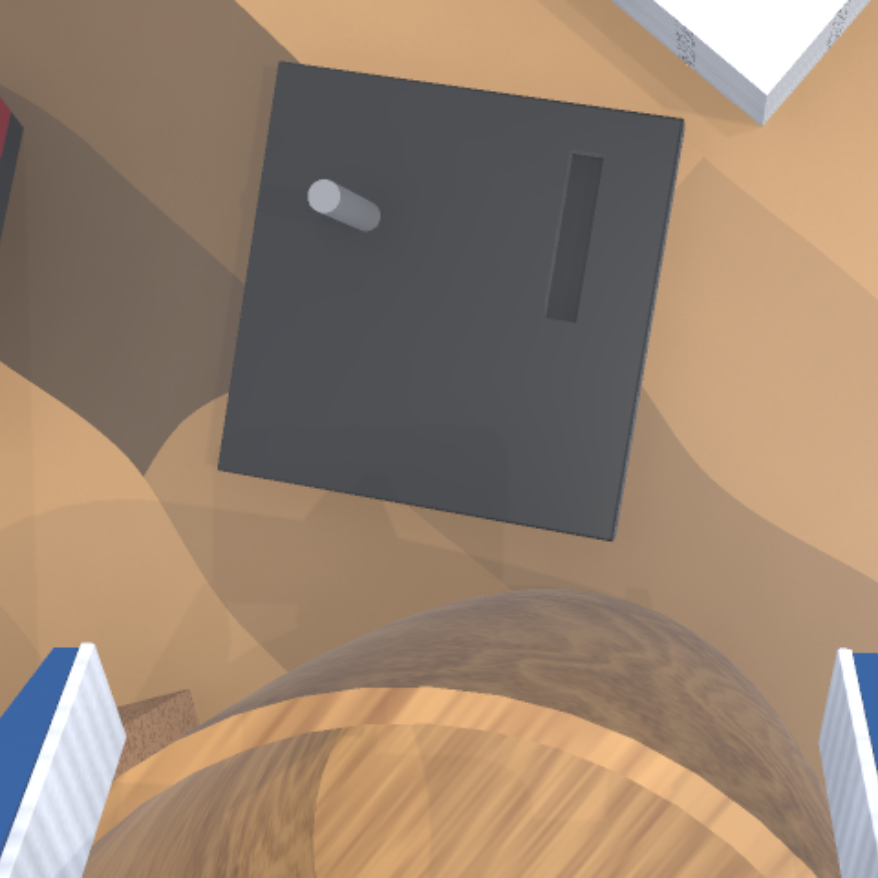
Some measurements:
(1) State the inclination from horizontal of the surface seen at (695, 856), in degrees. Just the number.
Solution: 0
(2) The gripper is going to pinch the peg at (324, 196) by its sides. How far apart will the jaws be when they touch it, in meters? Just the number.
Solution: 0.006
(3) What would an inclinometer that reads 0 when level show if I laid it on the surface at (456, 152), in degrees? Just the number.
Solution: 0
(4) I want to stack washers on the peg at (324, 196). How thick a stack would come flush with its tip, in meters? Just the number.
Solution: 0.026
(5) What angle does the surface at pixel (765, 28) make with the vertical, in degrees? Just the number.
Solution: 90
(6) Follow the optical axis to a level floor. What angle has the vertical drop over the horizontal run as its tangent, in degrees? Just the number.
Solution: 77
